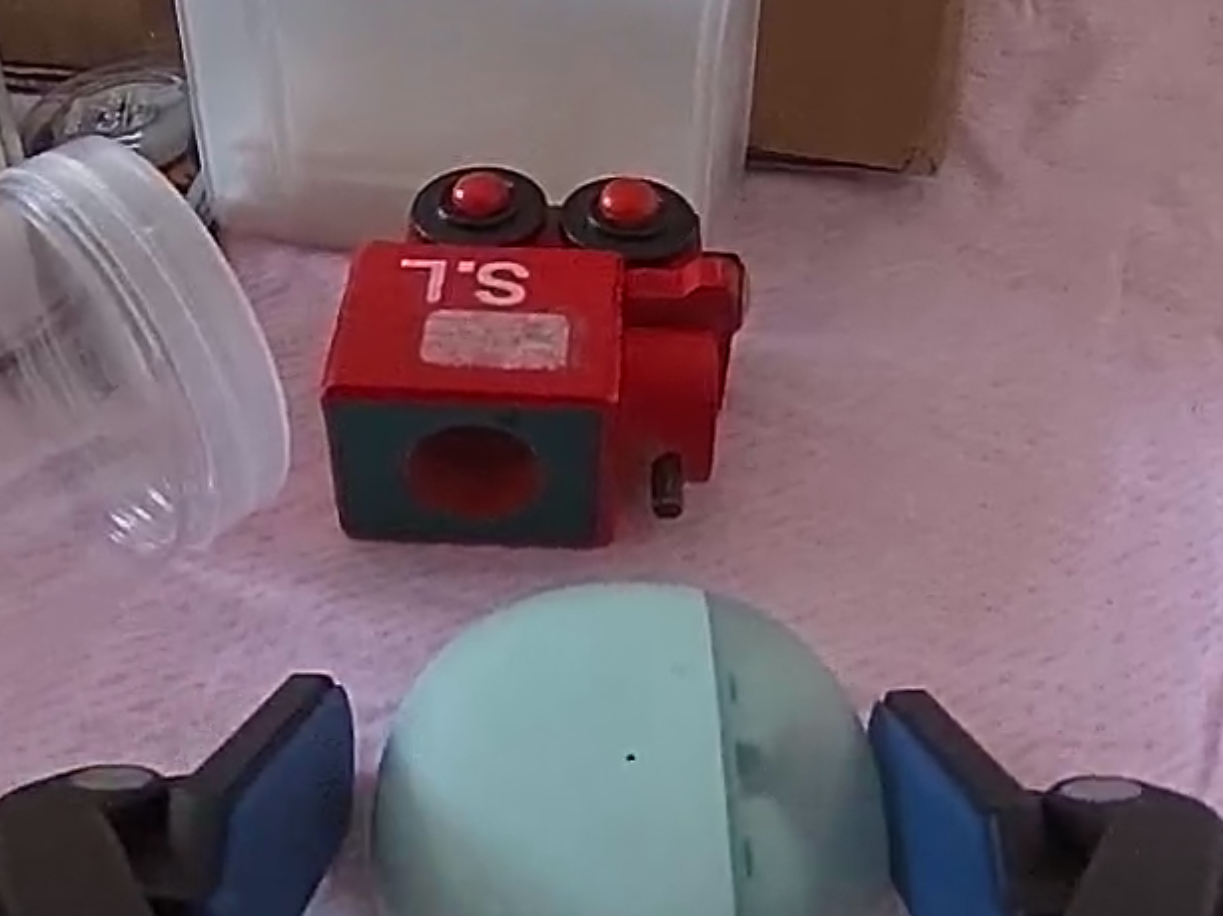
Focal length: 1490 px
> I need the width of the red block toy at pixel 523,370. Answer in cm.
Approximately 4.9 cm
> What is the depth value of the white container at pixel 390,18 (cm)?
Approximately 20.9 cm
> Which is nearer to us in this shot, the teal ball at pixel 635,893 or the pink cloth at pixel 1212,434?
The teal ball
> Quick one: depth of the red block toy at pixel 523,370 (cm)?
Approximately 17.9 cm
